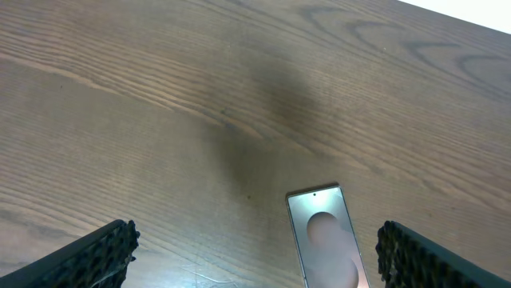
Estimate the left/right move needed to align the gripper with the phone.
(1) 3.7 in right
(2) 3.7 in left
=> 1
How far to go forward till I'm level with the phone?
(1) 6.7 in
(2) 10.9 in
(3) 4.1 in
(4) 17.7 in
=> 1
My hand camera: how far up or down to the phone from my aim?
(1) 7.9 in down
(2) 7.9 in up
=> 1
